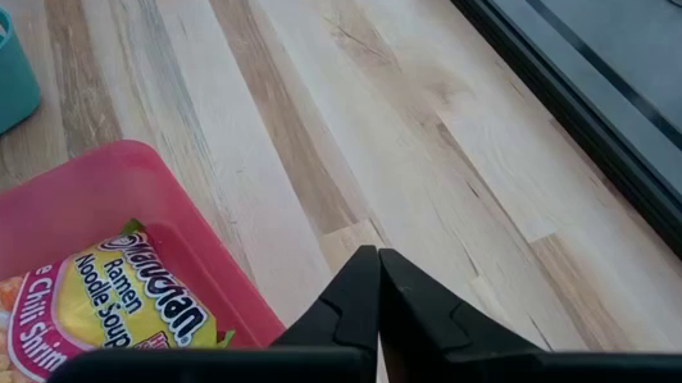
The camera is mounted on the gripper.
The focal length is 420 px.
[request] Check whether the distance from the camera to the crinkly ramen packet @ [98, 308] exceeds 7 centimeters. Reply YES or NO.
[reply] YES
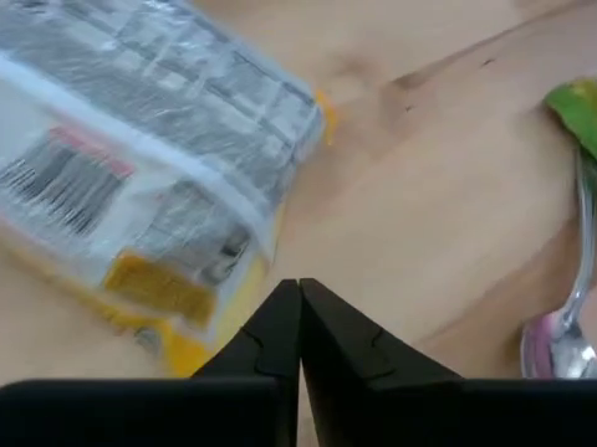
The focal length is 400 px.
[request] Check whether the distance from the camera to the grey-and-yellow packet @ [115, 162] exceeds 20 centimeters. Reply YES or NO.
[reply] NO
